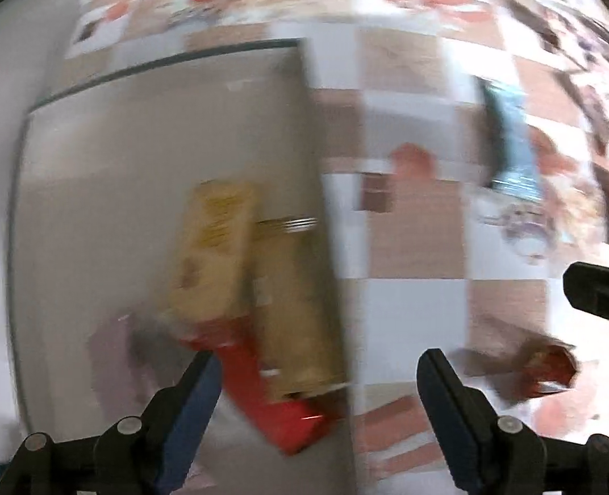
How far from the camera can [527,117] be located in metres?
0.21

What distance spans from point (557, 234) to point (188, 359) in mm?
252

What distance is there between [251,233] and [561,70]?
299 mm

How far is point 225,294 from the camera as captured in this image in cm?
16.4

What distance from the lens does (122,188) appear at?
20.0 cm

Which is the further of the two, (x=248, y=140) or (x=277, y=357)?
(x=248, y=140)

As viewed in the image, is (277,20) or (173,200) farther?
(277,20)

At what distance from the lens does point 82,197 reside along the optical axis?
19.9cm

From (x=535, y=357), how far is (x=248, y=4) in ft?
1.07

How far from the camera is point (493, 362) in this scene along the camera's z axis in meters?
0.19

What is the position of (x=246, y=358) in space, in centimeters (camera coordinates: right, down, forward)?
(-2.9, 5.4, 16.4)

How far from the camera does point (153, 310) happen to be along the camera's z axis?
0.614 ft

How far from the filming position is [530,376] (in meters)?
0.17

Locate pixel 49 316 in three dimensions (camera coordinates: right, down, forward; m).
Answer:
(-0.173, 0.044, 0.187)

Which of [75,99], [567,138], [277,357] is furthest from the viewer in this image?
[567,138]

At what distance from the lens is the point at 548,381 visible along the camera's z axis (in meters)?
0.15

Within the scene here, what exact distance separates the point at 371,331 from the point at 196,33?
24.4 centimetres
